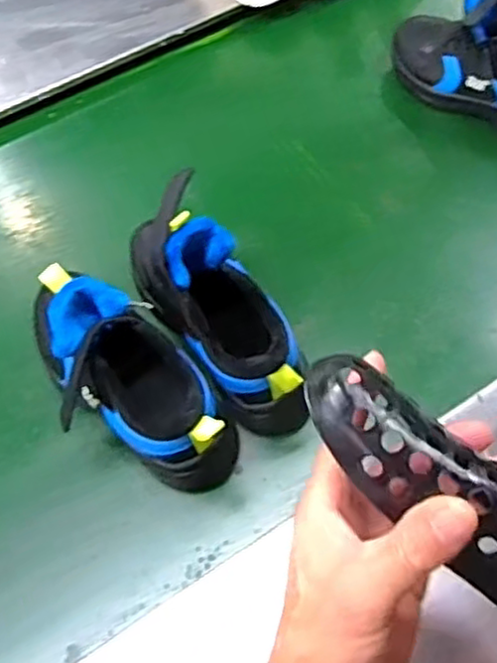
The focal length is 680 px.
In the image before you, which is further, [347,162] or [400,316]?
[347,162]

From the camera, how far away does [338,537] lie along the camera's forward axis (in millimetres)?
321

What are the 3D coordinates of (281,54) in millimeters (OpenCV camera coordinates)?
(42, -355, 841)

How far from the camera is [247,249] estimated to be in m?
0.663

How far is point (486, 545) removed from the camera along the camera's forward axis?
0.968 feet

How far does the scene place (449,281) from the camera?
64.3 cm

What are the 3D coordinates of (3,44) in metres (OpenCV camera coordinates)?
(-0.303, -0.356, 0.824)

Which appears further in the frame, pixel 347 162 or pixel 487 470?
pixel 347 162

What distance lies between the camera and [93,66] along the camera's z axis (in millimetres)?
804

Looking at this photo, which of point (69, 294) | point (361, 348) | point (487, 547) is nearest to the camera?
point (487, 547)

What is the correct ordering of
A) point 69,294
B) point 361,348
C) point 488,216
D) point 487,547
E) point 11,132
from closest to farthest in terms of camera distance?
1. point 487,547
2. point 69,294
3. point 361,348
4. point 488,216
5. point 11,132

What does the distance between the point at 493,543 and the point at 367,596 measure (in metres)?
0.059

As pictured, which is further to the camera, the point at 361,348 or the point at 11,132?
the point at 11,132

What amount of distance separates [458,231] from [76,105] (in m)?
0.465

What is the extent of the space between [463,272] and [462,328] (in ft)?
0.210

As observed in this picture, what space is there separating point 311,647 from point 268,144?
581 mm

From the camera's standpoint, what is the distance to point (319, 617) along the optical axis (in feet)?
0.987

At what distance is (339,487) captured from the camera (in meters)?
0.335

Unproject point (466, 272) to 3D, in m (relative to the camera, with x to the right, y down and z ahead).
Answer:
(0.211, -0.058, 0.647)

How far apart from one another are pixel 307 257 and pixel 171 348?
0.195 m

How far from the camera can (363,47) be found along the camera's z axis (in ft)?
2.797

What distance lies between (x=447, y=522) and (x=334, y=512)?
6.2 centimetres

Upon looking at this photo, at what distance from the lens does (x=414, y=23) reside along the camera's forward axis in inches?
30.00
